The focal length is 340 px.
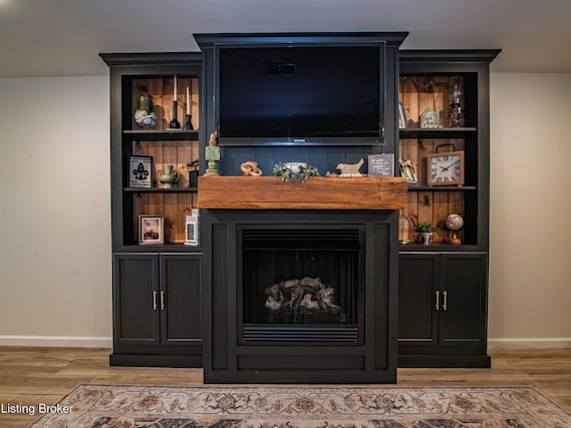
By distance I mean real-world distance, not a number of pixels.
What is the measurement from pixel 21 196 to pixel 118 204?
1233 millimetres

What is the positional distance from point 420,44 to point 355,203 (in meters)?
1.43

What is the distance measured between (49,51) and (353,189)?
2.72 meters

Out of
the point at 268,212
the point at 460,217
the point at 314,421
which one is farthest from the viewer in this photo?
the point at 460,217

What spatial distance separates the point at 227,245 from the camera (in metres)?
2.53

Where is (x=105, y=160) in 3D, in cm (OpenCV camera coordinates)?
(-175, -52, 324)

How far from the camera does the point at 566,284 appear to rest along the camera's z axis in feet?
10.7

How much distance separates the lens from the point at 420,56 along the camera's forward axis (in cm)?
281

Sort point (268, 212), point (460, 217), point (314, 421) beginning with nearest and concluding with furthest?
point (314, 421), point (268, 212), point (460, 217)

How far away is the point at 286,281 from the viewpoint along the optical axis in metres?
2.67

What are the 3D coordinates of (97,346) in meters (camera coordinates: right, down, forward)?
(-1.83, 1.29, 3.24)

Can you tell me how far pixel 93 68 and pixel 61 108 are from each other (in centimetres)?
54

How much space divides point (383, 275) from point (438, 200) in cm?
112

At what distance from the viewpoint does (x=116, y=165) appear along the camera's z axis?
2.88 meters

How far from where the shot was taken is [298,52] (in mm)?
2556

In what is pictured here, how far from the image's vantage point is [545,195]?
10.6 ft

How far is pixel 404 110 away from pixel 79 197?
3169 millimetres

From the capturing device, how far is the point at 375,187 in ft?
7.97

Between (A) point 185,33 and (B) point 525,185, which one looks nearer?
(A) point 185,33

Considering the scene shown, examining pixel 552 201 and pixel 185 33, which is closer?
pixel 185 33

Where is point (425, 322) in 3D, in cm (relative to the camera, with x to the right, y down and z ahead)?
(119, 92, 287)

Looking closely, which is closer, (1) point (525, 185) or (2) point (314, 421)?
(2) point (314, 421)

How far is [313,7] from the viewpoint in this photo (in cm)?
217
